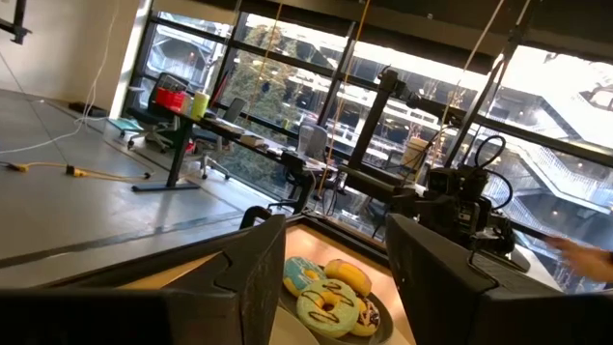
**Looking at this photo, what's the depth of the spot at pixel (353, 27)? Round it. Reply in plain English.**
Approximately 350 cm.

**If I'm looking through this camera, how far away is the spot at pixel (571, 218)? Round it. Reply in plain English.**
The spot at pixel (571, 218) sits about 294 cm away.

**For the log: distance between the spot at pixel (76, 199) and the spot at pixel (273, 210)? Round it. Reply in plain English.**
Around 184 cm.

